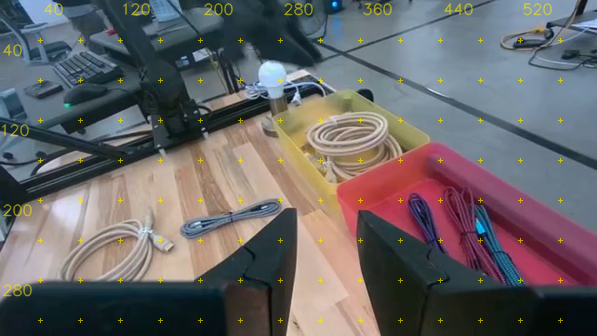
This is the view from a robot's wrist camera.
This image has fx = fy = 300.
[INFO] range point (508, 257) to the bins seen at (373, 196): 0.183m.
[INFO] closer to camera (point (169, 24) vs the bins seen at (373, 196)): The bins seen at (373, 196).
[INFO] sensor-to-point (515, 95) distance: 2.173m.
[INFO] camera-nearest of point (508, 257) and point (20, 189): Point (508, 257).
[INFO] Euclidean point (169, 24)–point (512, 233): 1.294m.
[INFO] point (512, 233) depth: 0.390m.
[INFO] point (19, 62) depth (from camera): 3.375m.
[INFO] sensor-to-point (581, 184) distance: 1.479m.
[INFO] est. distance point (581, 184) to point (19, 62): 5.041m.
